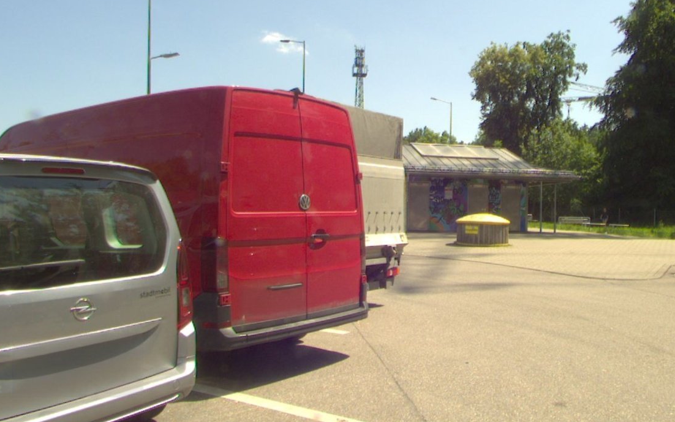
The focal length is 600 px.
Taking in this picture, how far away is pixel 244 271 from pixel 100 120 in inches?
96.1

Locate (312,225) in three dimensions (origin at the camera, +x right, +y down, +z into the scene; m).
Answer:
(-0.22, 0.13, 5.65)

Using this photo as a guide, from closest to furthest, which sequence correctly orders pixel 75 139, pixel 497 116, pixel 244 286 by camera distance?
pixel 244 286 < pixel 75 139 < pixel 497 116

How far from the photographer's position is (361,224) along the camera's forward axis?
625 cm

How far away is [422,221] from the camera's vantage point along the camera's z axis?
28.9 metres

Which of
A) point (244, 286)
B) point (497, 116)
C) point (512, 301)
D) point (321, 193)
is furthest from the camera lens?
point (497, 116)

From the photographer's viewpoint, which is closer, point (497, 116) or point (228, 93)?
point (228, 93)

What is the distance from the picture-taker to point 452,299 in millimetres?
9976

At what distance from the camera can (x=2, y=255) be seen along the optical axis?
3326 mm

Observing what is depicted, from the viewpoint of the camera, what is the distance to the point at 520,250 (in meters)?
19.1

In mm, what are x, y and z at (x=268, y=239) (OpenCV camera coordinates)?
(-582, 236, 5294)

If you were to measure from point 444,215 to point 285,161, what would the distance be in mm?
24368

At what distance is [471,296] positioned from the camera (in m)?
10.3

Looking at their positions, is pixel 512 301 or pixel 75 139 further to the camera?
pixel 512 301

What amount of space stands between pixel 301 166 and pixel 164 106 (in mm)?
1325

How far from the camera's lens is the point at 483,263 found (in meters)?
15.9

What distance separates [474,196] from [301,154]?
24827 millimetres

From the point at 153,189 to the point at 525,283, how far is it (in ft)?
31.1

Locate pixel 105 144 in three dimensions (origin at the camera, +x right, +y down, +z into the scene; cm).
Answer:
(-228, -64, 626)

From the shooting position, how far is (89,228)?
14.4 feet

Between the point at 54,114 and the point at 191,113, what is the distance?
2601mm

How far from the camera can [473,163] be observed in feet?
95.7

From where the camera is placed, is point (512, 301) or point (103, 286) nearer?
point (103, 286)
